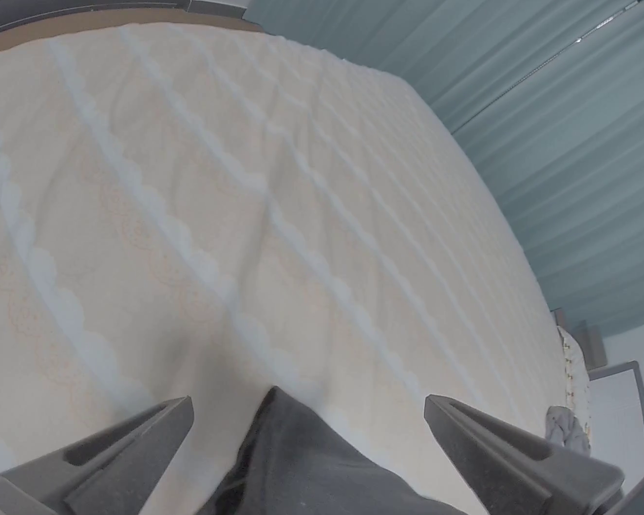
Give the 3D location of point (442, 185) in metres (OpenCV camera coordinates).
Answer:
(0.258, -0.157, 0.514)

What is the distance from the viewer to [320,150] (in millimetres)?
275

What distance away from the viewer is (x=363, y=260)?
236 mm

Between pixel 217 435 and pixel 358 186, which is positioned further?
pixel 358 186

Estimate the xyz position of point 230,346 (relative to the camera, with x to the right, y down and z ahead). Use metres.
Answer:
(-0.052, 0.051, 0.133)

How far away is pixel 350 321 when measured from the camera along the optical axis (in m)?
0.195

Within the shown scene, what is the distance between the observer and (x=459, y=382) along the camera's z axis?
0.857 feet

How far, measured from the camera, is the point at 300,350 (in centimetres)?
15.9

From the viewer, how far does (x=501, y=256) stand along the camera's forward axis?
627 millimetres

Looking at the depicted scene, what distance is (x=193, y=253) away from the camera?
5.61 inches

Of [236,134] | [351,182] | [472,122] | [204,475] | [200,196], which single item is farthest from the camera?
[472,122]

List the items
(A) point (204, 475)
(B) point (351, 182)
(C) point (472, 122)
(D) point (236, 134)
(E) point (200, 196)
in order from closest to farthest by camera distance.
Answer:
1. (A) point (204, 475)
2. (E) point (200, 196)
3. (D) point (236, 134)
4. (B) point (351, 182)
5. (C) point (472, 122)

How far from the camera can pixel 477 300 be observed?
1.265ft

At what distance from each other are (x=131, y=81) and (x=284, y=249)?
0.202m

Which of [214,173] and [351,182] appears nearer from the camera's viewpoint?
[214,173]

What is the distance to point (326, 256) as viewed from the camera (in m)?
0.208

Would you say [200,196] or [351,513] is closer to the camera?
[351,513]

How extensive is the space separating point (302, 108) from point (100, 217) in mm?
265

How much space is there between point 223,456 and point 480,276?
49.1 cm

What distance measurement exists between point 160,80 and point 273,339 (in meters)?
0.245

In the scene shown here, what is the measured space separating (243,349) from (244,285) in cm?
4.0

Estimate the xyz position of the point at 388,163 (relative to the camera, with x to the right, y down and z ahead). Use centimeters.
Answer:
(10.4, -14.7, 38.0)

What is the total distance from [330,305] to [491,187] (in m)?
1.450
